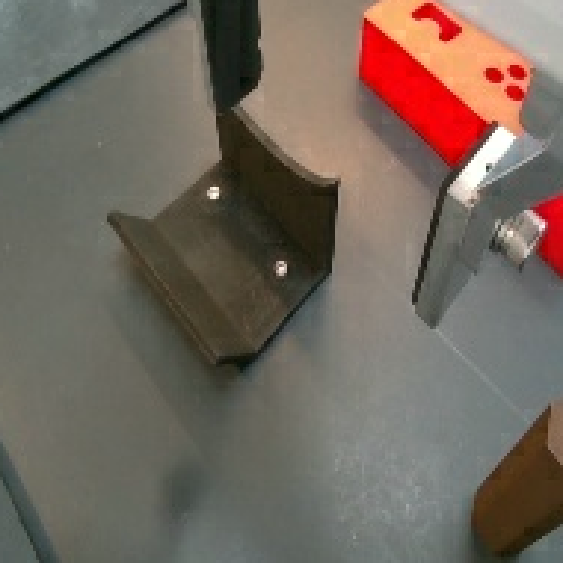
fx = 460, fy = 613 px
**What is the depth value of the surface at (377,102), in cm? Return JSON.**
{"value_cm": 42.0}

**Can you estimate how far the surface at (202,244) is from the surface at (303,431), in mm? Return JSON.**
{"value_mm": 129}

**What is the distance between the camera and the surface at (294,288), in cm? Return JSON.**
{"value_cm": 33.0}

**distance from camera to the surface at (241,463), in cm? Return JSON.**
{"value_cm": 28.7}

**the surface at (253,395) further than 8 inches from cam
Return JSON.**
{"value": true}

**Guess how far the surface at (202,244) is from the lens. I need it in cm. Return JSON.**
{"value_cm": 34.8}

